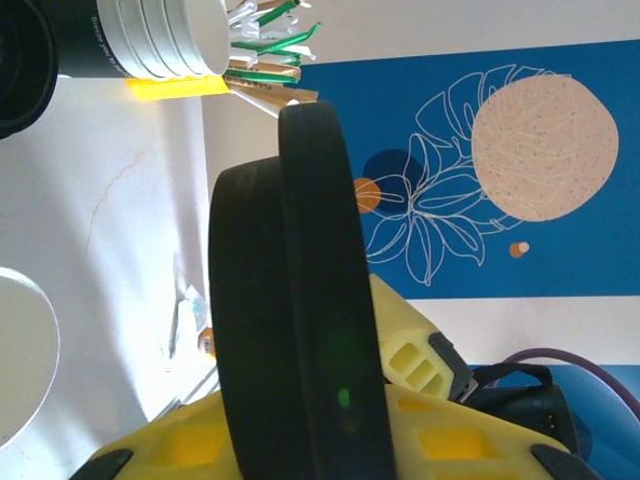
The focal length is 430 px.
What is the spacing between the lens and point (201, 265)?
26.98 inches

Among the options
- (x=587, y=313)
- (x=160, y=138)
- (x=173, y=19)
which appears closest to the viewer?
(x=173, y=19)

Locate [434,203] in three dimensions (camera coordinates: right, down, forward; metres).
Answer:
(0.198, -0.063, 0.735)

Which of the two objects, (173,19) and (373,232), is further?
(373,232)

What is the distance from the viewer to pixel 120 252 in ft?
1.552

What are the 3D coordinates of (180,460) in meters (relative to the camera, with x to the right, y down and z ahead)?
(-0.021, 0.033, 0.062)

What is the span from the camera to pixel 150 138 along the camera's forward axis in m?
0.542

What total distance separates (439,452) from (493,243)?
2.371 ft

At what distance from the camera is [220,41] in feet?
1.177

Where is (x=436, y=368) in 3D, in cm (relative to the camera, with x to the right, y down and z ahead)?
(4.2, 4.7, 15.3)

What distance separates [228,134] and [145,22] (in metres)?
0.463

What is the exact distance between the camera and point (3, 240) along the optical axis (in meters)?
0.328

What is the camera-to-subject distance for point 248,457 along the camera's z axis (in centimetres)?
5.7

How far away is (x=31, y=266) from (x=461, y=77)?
65.8cm

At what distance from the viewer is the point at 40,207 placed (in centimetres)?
36.4

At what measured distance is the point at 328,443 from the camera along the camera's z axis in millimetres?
48

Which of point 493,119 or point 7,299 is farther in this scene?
point 493,119

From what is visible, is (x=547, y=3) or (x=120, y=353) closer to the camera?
(x=120, y=353)

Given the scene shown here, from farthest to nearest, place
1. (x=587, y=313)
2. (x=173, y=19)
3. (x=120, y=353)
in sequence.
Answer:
(x=587, y=313) → (x=120, y=353) → (x=173, y=19)

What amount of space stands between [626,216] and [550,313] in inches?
8.07

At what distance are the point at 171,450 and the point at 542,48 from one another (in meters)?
0.804

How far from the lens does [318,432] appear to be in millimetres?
48

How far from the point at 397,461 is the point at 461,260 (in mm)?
724
